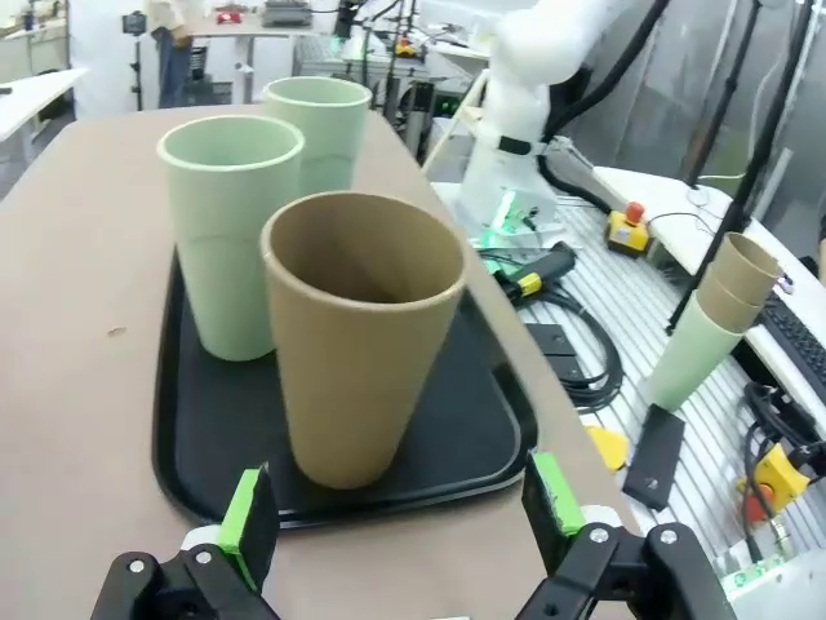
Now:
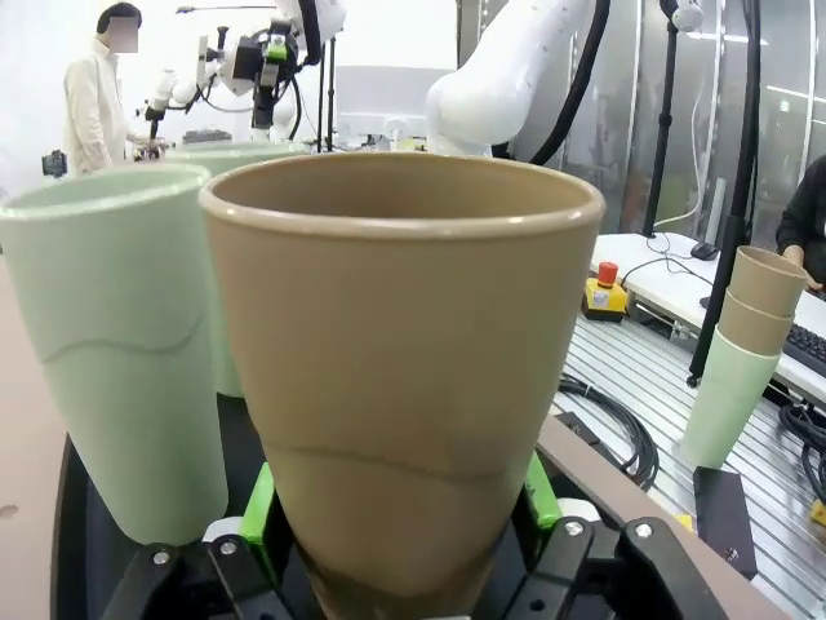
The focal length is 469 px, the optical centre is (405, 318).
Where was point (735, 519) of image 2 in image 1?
[666, 456]
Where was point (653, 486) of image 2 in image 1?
[609, 405]
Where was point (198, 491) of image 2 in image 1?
[262, 329]
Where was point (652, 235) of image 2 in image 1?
[695, 187]
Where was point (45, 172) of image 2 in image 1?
[125, 30]
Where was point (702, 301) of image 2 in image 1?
hidden
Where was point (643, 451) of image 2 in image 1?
[611, 374]
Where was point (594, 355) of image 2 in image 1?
[600, 283]
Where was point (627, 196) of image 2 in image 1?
[695, 140]
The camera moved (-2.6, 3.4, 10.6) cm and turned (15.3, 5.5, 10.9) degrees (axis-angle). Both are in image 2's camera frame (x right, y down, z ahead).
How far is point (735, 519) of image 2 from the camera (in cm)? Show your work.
Same point in image 1: (666, 456)
Lens distortion: too large to triangulate
Depth by eye ≈ 35.5 cm
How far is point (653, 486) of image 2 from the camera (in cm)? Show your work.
Same point in image 1: (609, 405)
Lens distortion: too large to triangulate
Depth by eye ≈ 43.3 cm
